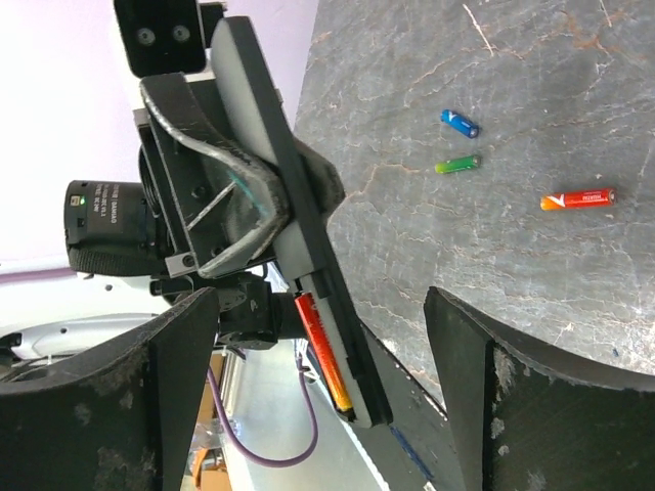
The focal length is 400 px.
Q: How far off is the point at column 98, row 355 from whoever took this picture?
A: 87 millimeters
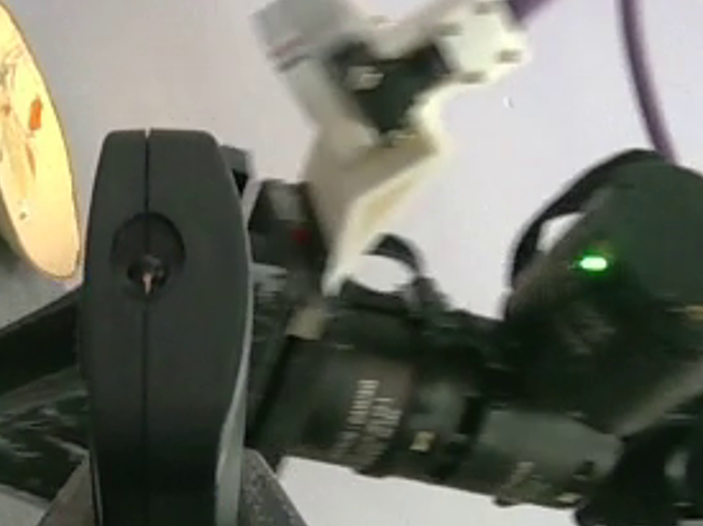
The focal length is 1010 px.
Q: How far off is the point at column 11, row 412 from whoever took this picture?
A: 271 millimeters
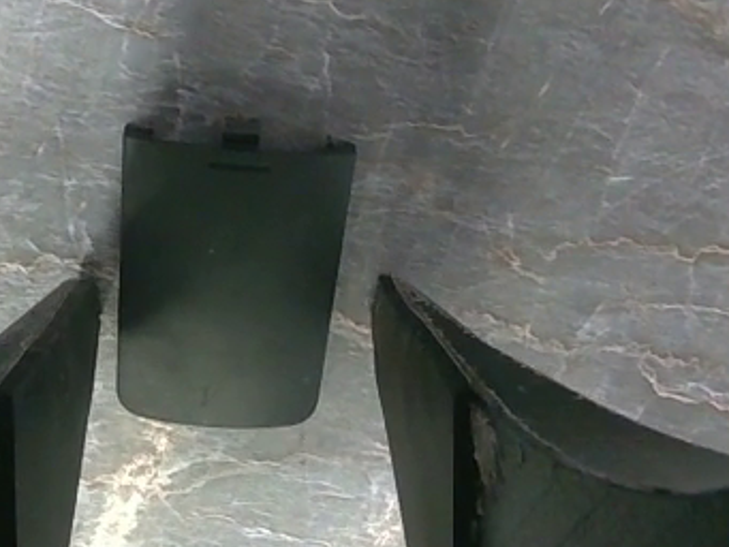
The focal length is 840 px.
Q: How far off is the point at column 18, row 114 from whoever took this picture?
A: 129 millimeters
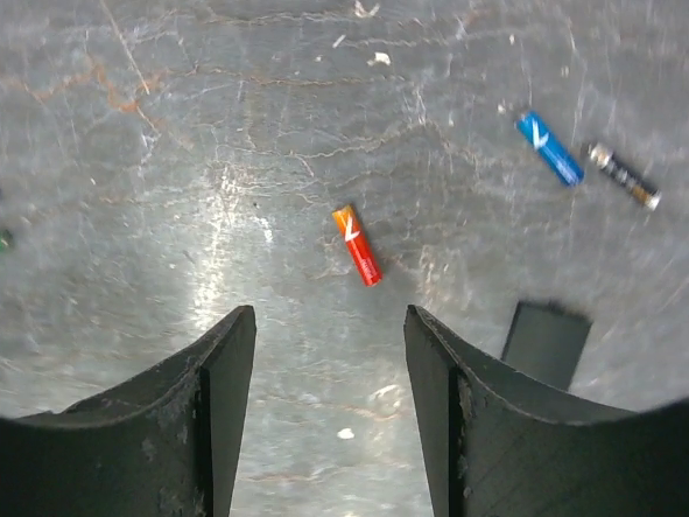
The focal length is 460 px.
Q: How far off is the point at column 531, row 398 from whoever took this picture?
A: 76 millimeters
